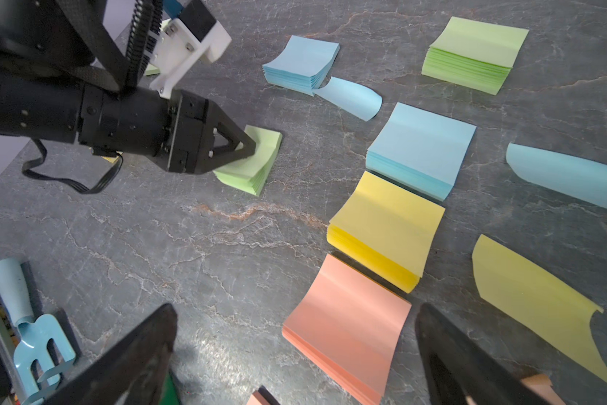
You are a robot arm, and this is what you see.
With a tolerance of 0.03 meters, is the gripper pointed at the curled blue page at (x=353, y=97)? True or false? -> false
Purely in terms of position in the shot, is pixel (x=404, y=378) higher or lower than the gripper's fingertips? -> In the shot, pixel (x=404, y=378) appears lower than the gripper's fingertips.
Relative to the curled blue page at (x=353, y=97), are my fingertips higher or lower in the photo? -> In the photo, the fingertips appear lower than the curled blue page at (x=353, y=97).
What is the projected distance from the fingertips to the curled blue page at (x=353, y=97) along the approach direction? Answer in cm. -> Looks like 24 centimeters.
